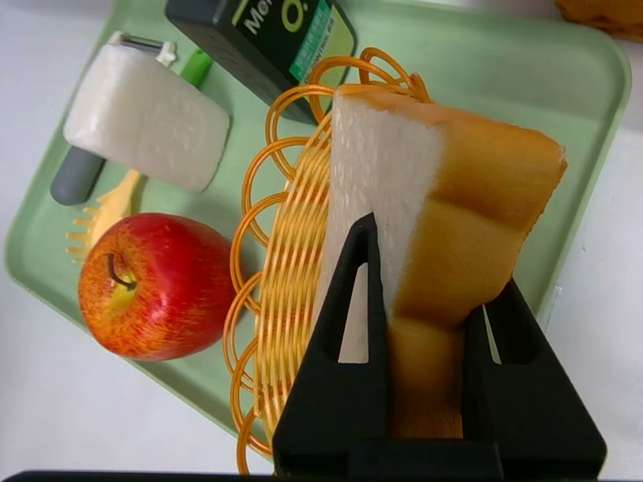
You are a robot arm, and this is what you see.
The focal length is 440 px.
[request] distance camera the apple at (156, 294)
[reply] About 20.4 cm from the camera.
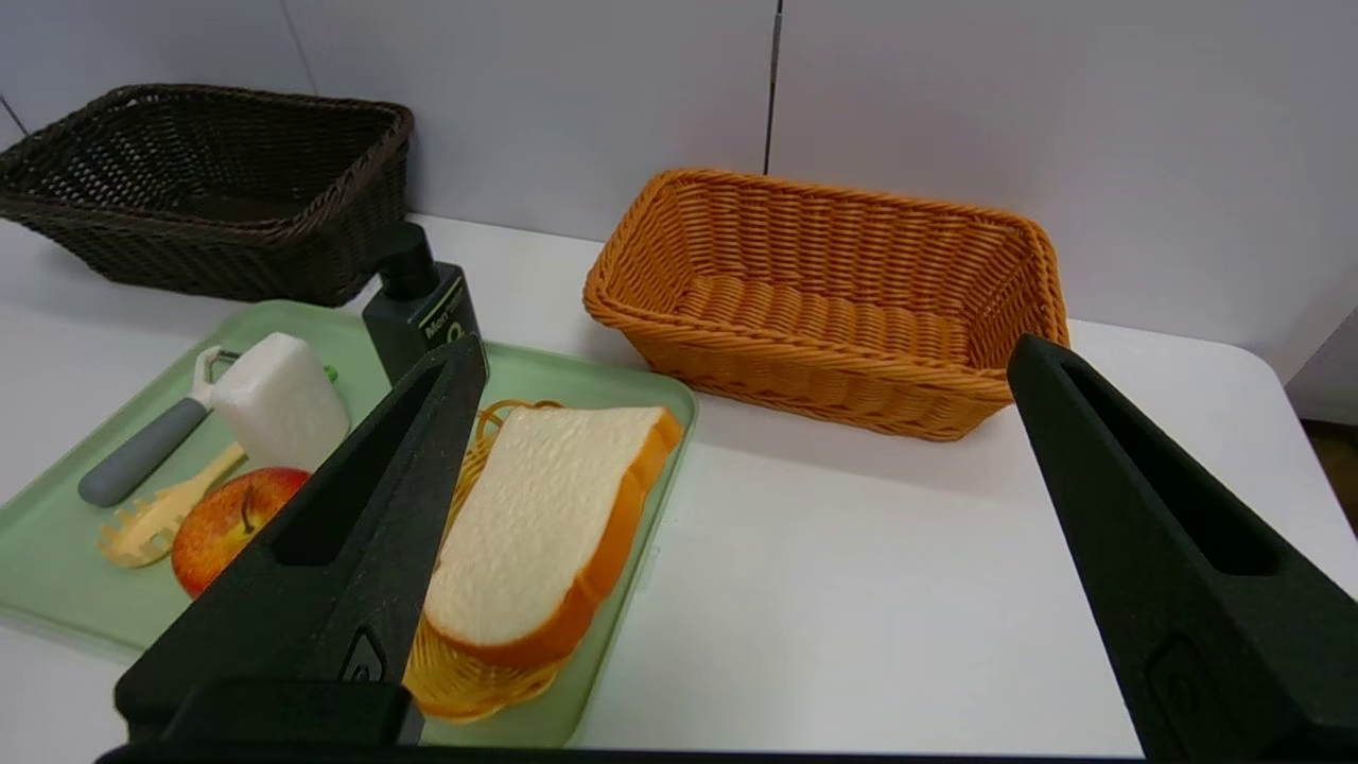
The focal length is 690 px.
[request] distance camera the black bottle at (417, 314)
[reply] About 39.3 cm from the camera.
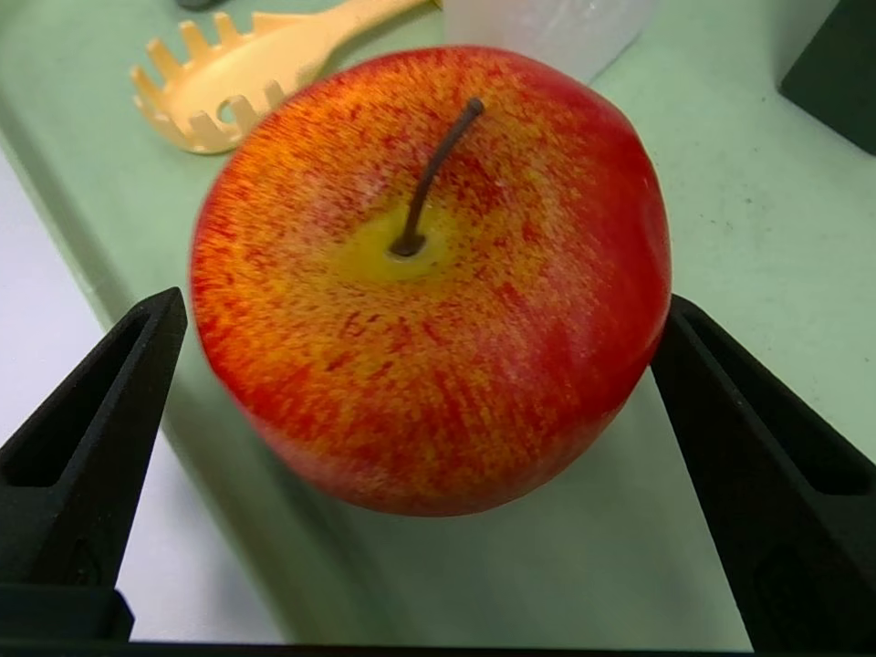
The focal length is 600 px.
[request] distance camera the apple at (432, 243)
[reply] About 8.6 cm from the camera.
